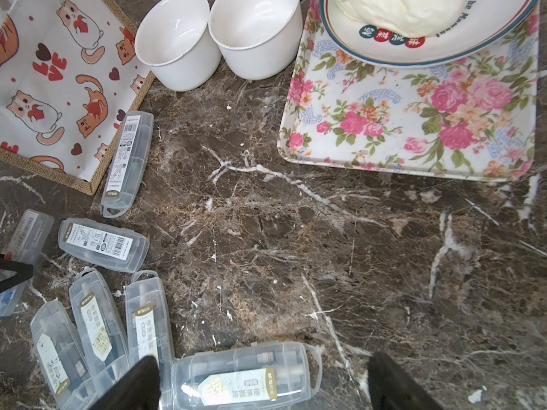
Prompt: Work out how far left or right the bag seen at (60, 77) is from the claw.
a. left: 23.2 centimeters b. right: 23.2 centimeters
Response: a

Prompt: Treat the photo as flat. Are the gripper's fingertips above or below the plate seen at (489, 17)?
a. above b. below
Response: b

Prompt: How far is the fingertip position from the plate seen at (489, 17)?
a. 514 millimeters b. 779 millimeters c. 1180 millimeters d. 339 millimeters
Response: d

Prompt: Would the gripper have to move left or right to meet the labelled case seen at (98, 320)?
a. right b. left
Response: b

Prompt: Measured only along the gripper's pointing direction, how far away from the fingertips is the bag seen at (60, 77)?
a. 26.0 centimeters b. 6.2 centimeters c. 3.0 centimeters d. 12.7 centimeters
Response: a

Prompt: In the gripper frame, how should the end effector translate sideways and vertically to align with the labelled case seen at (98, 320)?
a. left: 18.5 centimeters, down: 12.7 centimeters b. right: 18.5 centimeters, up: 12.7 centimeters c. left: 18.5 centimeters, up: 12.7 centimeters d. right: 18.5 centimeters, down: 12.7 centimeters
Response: a

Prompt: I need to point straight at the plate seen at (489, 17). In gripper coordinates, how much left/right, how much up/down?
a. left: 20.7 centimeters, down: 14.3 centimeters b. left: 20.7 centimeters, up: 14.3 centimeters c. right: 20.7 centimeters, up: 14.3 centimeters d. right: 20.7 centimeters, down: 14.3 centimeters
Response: c

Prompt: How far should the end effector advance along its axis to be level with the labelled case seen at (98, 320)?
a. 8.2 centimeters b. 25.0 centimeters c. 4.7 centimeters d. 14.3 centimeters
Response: d

